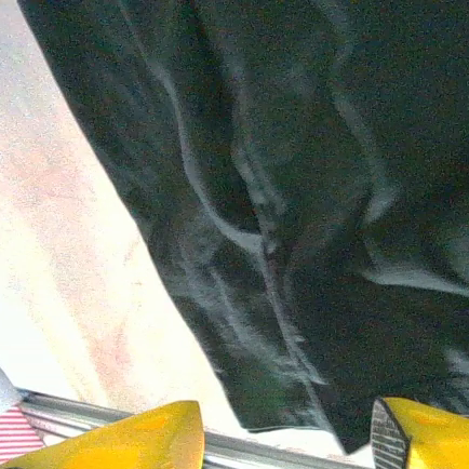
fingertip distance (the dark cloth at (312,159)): 12.1 centimetres.
